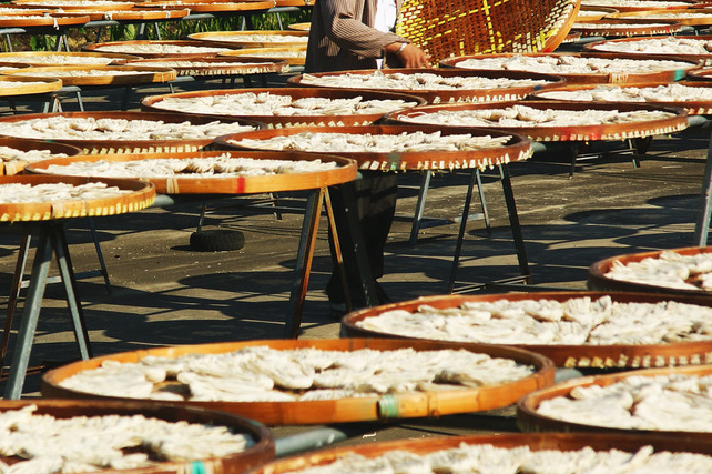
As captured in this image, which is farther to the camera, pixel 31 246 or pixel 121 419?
pixel 31 246

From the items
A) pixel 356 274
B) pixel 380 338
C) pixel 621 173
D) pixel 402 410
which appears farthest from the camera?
pixel 621 173

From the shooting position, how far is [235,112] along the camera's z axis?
12.2 metres

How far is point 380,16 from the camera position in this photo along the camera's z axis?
15428 mm

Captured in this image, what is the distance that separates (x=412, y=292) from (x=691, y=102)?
4331mm

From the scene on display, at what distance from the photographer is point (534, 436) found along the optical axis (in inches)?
199

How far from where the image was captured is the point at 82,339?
33.7 feet

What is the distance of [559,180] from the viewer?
23.0 metres

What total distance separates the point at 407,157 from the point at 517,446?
15.3ft

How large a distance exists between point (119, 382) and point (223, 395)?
0.26 metres

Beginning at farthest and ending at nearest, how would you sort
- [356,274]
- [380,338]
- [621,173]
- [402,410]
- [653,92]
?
[621,173], [356,274], [653,92], [380,338], [402,410]

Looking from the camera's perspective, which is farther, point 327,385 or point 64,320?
point 64,320

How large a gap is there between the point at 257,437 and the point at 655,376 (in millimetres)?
960

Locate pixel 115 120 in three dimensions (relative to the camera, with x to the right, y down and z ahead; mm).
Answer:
(-858, -416, 11988)

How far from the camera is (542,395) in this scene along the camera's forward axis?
18.0ft

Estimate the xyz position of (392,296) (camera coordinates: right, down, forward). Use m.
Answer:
(0.16, 0.27, 15.40)

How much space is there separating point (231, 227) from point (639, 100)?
860cm

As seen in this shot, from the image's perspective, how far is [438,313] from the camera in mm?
6877

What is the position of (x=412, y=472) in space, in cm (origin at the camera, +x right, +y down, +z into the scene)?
(8, 34, 487)

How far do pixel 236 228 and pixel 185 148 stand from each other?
31.4 feet

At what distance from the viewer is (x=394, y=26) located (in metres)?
15.8

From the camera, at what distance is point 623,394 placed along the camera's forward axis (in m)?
5.57

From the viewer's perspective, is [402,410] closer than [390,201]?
Yes
